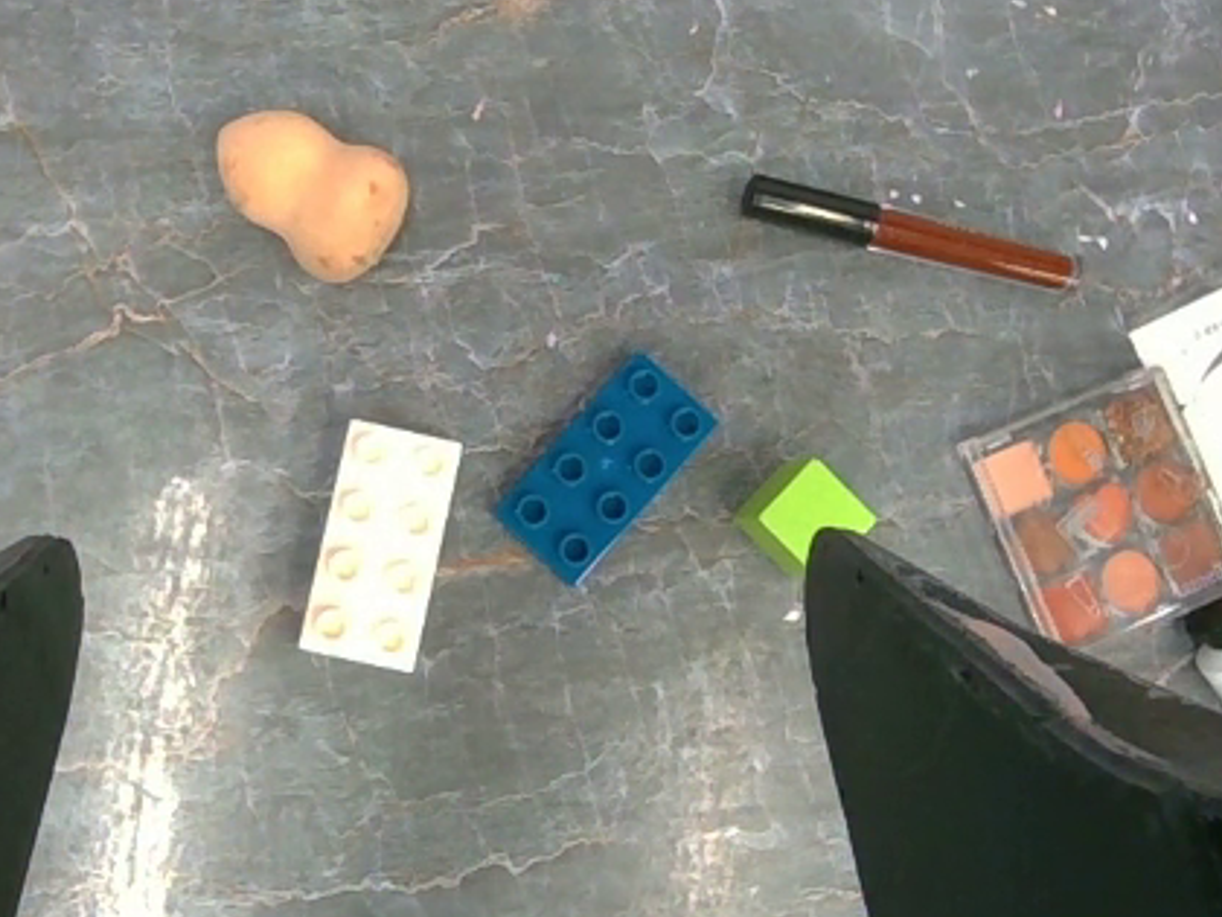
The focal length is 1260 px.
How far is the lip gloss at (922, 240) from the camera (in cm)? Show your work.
Physical size ≈ 10.3 cm
Edges: (747, 191), (1075, 283)
Size in the image = √((1075 - 747)² + (283 - 191)²) = 341 px
Distance = focal length × physical size / size in the image = 1260 × 10.3 / 341 = 38.1 cm
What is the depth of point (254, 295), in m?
0.364
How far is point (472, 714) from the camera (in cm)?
35.6
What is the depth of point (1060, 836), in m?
0.088
